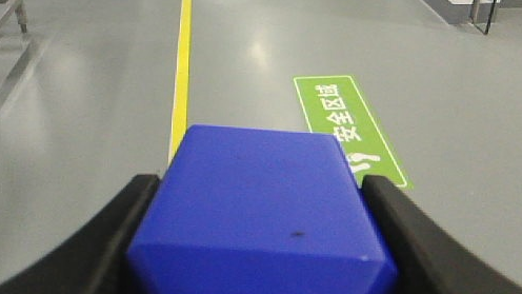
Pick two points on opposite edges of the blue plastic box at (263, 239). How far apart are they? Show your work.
Physical span ≈ 4.5 cm
Opposite edges: (133, 239), (382, 239)
Span in the image = 382 − 133 = 249 px
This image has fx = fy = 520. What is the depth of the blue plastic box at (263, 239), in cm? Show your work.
Distance from the camera = focal length × physical span / span in the image = 520 × 4.5 / 249 = 9.4 cm
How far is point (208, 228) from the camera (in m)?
0.095
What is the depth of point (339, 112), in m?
2.051
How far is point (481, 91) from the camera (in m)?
2.231
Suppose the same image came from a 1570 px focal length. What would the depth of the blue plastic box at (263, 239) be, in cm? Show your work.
Distance from the camera = focal length × physical span / span in the image = 1570 × 4.5 / 249 = 28.4 cm
